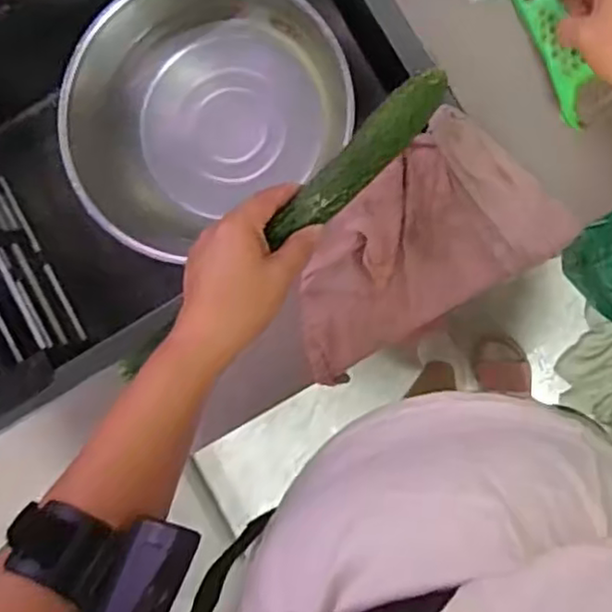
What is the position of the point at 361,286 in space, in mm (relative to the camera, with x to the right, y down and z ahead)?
(52, -21, 565)

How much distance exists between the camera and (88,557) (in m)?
0.394

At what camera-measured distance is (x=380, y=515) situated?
363mm

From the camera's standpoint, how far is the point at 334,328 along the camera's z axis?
582 mm

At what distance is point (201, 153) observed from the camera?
80.7 cm

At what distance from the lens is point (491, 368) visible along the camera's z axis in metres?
1.278

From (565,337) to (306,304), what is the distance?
2.865ft

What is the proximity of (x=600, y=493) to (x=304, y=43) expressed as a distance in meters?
0.591

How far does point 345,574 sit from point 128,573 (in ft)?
0.368

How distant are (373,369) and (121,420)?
3.146ft

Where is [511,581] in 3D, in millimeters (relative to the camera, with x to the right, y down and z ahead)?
(89, 113, 283)

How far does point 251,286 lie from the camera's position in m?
0.447

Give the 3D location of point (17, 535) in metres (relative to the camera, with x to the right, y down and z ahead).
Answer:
(-0.148, 0.117, 0.404)

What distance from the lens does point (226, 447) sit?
1485 millimetres

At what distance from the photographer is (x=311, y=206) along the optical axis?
481 mm

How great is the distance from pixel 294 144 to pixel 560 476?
21.36 inches

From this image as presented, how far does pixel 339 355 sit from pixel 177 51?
44.2 centimetres

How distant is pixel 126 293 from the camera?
808 millimetres
